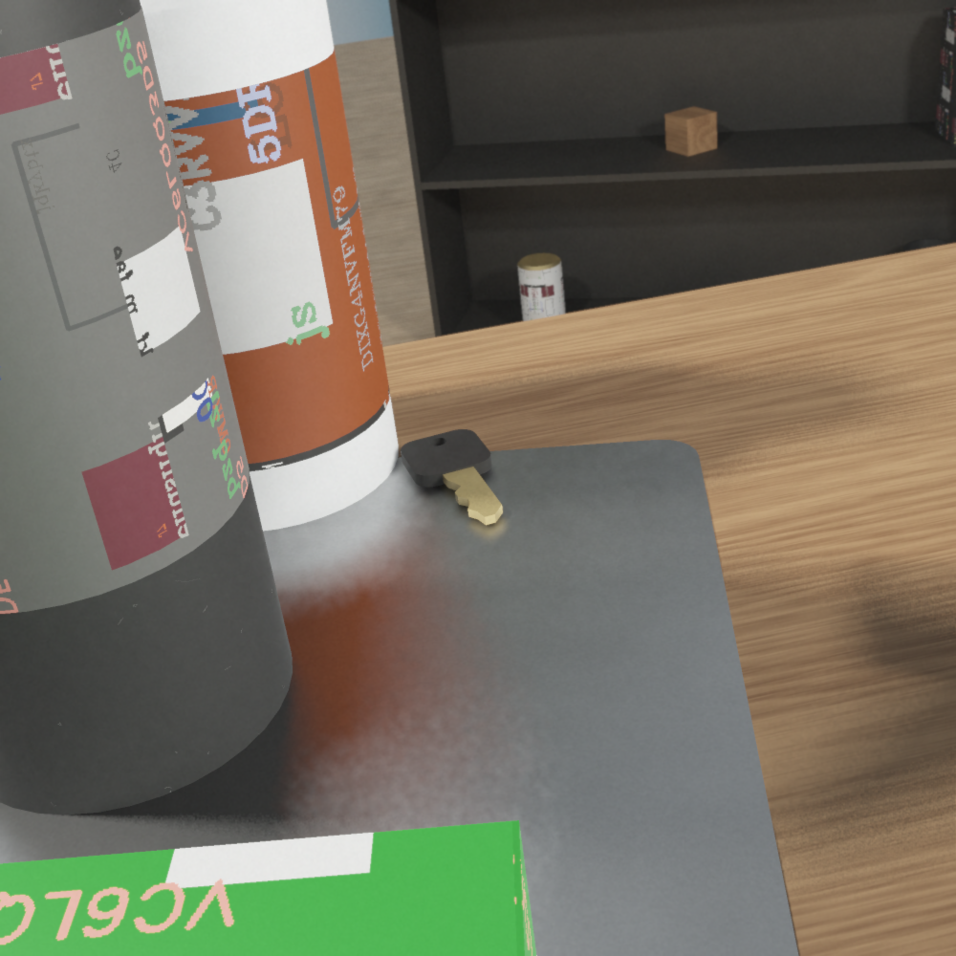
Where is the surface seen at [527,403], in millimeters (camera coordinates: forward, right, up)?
(313, 12, 19)

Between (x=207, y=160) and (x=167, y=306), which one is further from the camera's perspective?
(x=207, y=160)

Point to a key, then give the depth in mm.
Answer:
(455, 469), 280 mm

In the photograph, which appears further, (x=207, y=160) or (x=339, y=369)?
(x=339, y=369)

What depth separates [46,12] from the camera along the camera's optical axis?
15.2 centimetres

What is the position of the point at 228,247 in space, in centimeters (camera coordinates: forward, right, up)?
(24.1, -4.8, 4.5)

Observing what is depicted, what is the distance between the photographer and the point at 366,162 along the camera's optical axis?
300.0 centimetres

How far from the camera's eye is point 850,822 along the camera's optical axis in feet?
0.59

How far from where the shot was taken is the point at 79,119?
0.16 meters

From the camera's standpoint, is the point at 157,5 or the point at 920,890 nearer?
the point at 920,890

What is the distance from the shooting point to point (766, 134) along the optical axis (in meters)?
1.84

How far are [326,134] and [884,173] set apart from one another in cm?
177.0

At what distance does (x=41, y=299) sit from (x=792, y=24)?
180.6 centimetres

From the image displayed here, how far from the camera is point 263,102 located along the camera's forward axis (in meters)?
0.23

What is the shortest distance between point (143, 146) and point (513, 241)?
190.6 centimetres

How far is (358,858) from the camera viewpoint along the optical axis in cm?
14.9

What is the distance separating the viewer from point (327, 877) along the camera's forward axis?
147 mm

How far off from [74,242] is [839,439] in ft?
0.59
